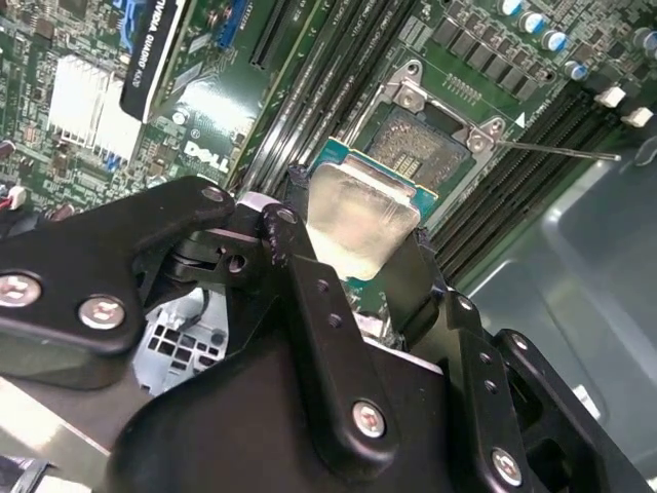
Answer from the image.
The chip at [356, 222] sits 147 millimetres from the camera.
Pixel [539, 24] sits 182 millimetres from the camera.
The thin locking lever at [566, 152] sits 220 millimetres from the camera.
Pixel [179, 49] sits 135 millimetres from the camera.
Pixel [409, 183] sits 142 millimetres from the camera.
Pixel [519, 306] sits 236 millimetres from the camera.
